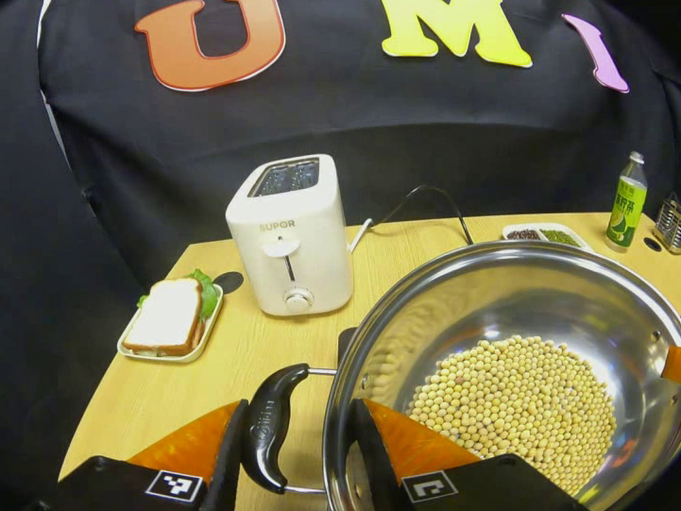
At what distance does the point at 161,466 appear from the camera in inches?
2.49

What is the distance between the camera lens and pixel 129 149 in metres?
0.450

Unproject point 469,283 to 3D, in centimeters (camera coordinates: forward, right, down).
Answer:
(19.9, 9.2, 2.1)

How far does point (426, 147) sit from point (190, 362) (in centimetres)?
54.3

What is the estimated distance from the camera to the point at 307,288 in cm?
31.8

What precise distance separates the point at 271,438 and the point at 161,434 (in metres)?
0.203

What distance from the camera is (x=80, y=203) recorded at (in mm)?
438

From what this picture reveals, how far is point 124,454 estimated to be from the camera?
0.171 m

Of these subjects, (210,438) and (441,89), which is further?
(441,89)

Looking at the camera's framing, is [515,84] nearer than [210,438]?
No

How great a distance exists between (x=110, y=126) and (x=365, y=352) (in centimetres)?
63.3

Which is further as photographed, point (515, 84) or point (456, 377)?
point (515, 84)

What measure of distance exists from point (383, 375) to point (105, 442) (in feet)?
0.976

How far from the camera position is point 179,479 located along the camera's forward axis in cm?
5.5

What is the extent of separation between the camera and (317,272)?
30.9 cm

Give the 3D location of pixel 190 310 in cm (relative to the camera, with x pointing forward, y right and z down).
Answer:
(31.3, -17.3, 7.0)

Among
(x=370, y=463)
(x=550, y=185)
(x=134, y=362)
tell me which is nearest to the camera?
(x=370, y=463)

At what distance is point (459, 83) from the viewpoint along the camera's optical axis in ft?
1.473

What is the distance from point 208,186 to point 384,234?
34.3 cm

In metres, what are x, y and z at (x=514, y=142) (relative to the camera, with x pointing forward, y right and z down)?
(0.508, 0.362, -0.269)

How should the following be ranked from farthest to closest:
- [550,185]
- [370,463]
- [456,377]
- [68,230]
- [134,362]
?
[550,185] > [68,230] > [134,362] > [456,377] > [370,463]

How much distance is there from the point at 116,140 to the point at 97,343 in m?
0.482

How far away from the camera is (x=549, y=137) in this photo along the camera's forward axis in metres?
0.496
